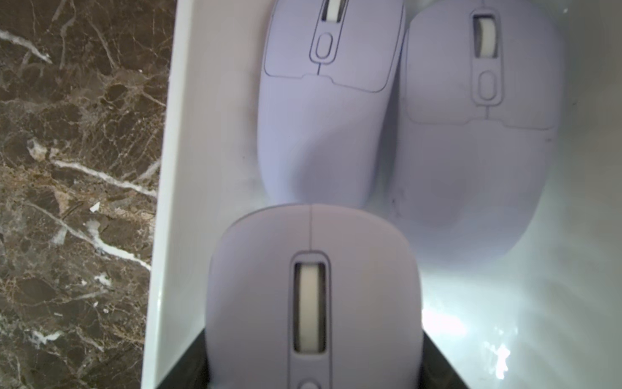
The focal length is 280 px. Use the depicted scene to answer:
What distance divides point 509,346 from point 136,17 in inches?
10.27

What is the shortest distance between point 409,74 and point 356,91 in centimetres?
2.2

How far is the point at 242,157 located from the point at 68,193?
138 mm

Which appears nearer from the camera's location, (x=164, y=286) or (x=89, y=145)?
(x=164, y=286)

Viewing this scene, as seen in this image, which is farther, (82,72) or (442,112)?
(82,72)

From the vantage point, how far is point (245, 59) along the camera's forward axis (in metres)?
0.118

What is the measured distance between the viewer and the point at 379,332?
0.066m

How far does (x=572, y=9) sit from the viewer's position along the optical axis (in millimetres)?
118

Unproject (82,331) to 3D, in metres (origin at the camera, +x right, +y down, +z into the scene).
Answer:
(-0.157, 0.087, 0.202)

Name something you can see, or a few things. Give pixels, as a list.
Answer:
- lavender mouse (311, 317)

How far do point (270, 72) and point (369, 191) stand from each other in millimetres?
65

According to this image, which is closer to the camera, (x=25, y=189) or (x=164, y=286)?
(x=164, y=286)

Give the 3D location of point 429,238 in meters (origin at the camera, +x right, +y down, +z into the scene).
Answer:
(0.049, 0.017, 0.118)

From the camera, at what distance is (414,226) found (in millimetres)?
119

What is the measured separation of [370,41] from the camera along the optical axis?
0.342ft

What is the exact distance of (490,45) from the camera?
0.100m

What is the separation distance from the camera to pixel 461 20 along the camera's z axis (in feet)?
0.348

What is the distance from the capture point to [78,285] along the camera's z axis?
0.646 ft
